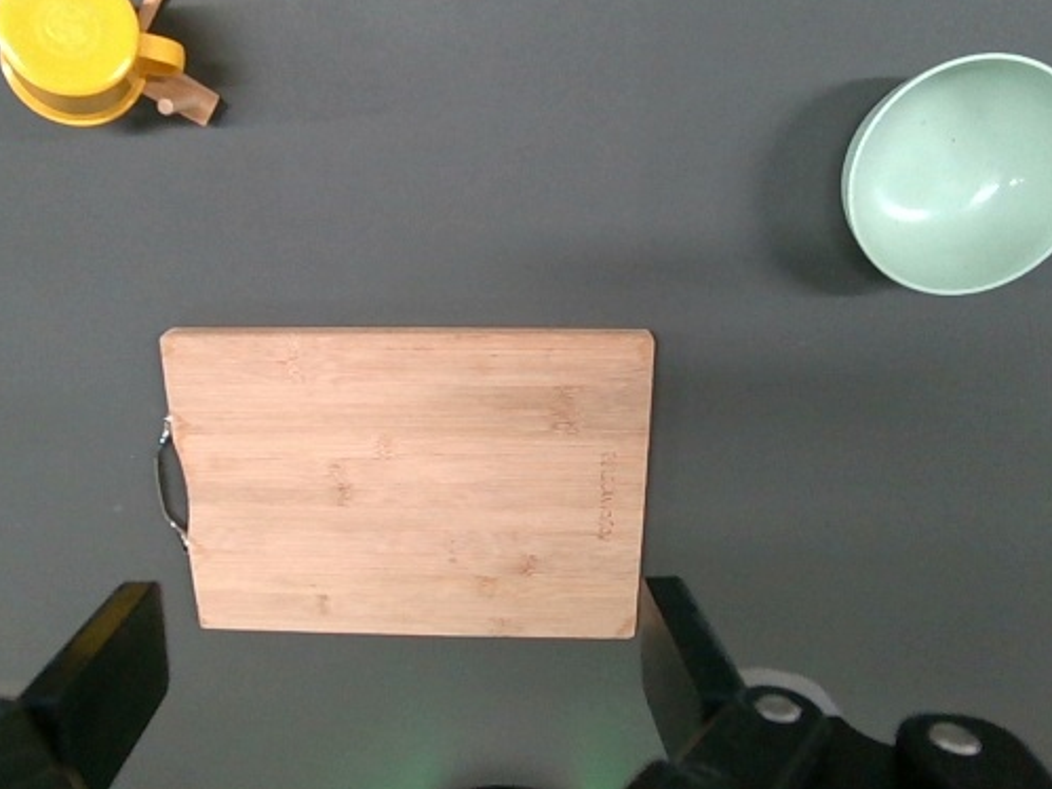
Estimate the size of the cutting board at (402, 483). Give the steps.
Real size ≈ 32.5 cm
Endpoints: (186, 483), (644, 483)
Size in the image = 644 - 186 = 458 px
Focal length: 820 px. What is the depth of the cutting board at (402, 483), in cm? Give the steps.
Depth = focal length × real size / size in the image = 820 × 32.5 / 458 = 58.2 cm
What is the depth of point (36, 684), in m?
0.12
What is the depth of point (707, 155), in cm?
51.0
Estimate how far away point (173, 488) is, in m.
0.60
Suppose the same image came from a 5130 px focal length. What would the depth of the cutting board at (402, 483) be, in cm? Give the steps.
Depth = focal length × real size / size in the image = 5130 × 32.5 / 458 = 364.0 cm
